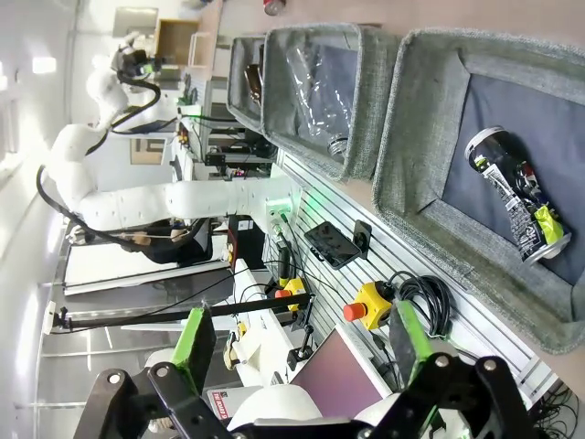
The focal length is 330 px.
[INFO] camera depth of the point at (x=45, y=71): 2899 millimetres.
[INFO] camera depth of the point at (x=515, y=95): 270 millimetres.
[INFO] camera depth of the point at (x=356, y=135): 421 millimetres.
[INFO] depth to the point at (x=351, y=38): 466 millimetres.
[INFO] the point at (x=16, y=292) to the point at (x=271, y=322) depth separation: 1294 millimetres.
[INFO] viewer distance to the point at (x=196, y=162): 2444 millimetres.
